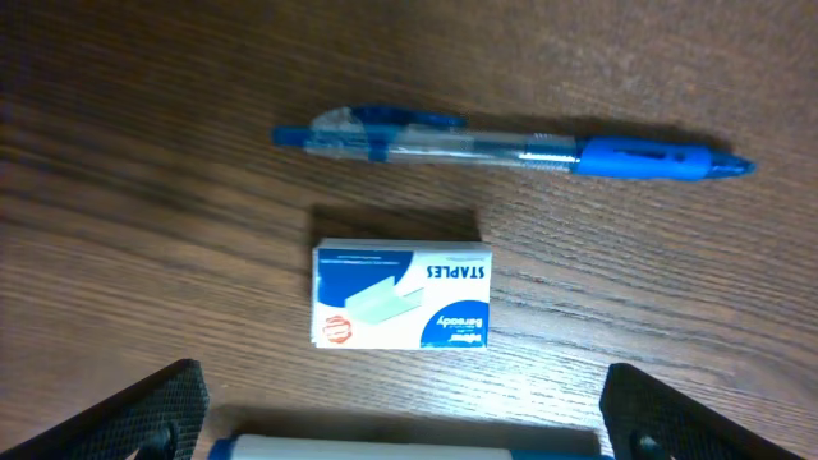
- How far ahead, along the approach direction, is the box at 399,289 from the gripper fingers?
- The fingertips would draw even with the box at 399,289 after a forward move of 0.031 metres.
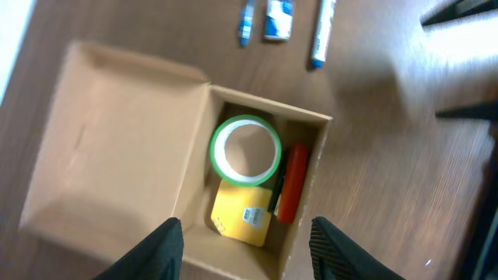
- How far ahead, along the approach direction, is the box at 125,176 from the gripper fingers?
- The fingertips would draw even with the box at 125,176 after a forward move of 0.165 metres.
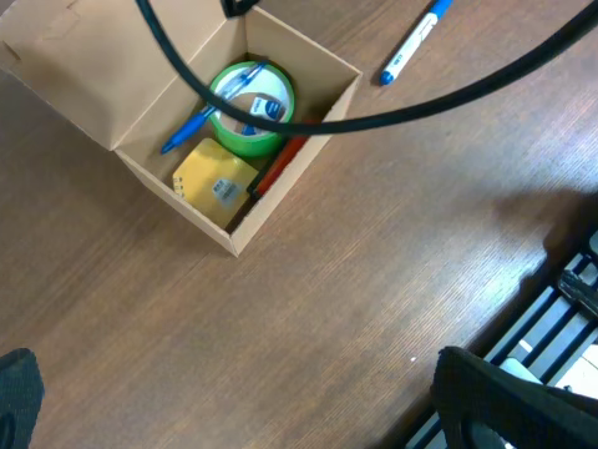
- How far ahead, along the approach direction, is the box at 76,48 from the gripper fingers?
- The fingertips would draw even with the box at 76,48 after a forward move of 0.341 metres.
